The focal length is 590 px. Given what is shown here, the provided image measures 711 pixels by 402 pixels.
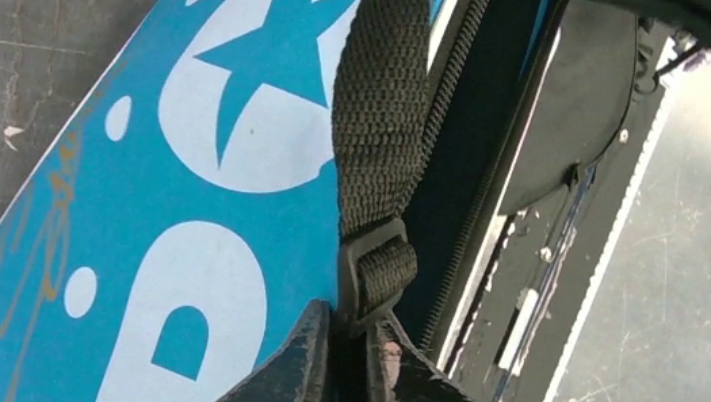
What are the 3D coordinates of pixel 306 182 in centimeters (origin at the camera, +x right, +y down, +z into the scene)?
(-1.3, -0.5, 16.2)

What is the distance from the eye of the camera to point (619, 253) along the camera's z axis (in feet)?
1.75

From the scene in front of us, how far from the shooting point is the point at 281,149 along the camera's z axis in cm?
17.4

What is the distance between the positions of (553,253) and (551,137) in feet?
0.37

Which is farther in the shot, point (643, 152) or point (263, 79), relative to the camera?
point (643, 152)

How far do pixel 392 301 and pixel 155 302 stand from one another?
0.09 meters

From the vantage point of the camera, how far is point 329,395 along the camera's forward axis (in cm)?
11.5

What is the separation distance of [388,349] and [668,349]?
23.55 inches

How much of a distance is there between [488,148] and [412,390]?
0.16 metres

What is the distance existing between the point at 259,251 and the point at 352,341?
5.0 cm

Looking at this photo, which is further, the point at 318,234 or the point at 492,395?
the point at 492,395

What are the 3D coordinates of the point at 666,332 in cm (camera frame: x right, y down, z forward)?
(31.8, 13.4, 58.7)

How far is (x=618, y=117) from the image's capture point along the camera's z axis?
18.28 inches

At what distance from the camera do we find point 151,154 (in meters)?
0.22

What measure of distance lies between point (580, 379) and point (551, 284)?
0.361 ft

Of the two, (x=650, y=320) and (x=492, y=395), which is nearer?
(x=492, y=395)

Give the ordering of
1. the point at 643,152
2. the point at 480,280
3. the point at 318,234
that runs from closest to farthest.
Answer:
the point at 318,234 < the point at 480,280 < the point at 643,152

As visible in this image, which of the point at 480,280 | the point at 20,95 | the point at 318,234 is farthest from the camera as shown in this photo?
the point at 480,280

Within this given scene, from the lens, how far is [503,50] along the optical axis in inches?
9.88

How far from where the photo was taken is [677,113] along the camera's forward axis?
0.55m

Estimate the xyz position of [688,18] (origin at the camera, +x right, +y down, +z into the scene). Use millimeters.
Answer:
(131, -71, 233)

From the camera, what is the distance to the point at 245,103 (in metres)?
0.20

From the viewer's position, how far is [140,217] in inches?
8.09
